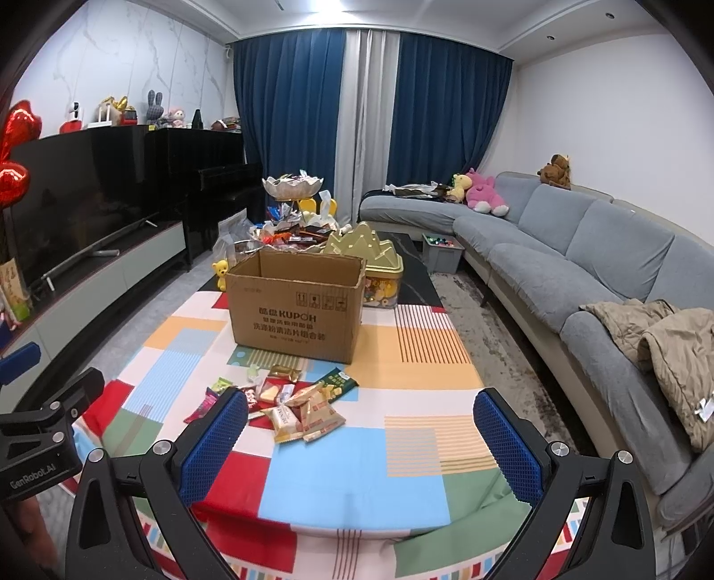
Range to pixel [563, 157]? From the lens, pixel [563, 157] is about 152 cm away.
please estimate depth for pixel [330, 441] From the lens, pixel [330, 441] is about 35 cm away.
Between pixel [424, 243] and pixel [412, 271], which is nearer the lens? Between pixel [412, 271] and pixel [424, 243], the one closer to the camera is pixel [412, 271].
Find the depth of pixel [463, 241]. The distance from the camera to pixel [463, 241] is 182 cm.
